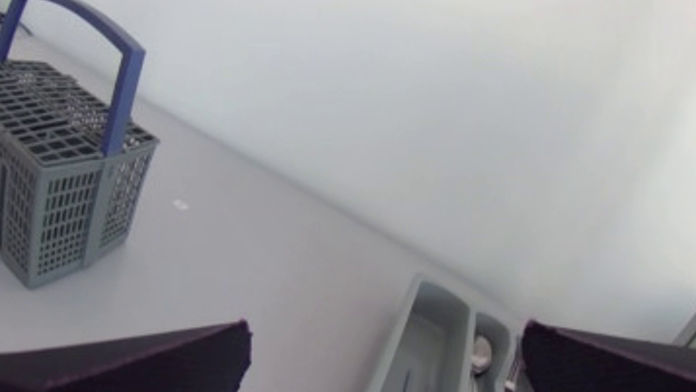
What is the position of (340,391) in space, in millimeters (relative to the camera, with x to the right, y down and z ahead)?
(-10, 182, 388)

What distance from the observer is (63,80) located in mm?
402

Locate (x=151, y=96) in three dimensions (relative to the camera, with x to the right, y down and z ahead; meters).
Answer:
(-0.404, -0.205, 0.829)

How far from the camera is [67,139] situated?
1.009 feet

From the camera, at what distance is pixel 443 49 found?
711 mm

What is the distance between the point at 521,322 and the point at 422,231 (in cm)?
26.3

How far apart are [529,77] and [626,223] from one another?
0.34 meters

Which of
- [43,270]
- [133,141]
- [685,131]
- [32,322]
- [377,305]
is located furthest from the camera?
[685,131]

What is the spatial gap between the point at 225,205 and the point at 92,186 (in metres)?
0.29

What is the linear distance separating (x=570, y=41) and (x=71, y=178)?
742mm

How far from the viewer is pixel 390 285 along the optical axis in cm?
63.1

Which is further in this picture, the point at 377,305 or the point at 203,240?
the point at 377,305

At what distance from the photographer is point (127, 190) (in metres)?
0.38

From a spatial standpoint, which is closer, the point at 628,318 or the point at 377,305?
the point at 377,305

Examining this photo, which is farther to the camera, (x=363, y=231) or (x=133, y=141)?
(x=363, y=231)

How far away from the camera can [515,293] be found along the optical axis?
2.620 feet

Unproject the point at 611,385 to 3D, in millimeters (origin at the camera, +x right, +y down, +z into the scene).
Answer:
(43, 31, 59)

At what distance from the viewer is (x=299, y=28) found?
74.5cm

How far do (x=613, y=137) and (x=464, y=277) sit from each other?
38.4 cm

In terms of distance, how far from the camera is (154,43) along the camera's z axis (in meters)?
0.80

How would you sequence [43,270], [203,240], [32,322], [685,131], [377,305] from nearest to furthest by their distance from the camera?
[32,322] < [43,270] < [203,240] < [377,305] < [685,131]

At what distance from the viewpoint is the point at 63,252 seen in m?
0.32

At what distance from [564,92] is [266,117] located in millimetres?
534
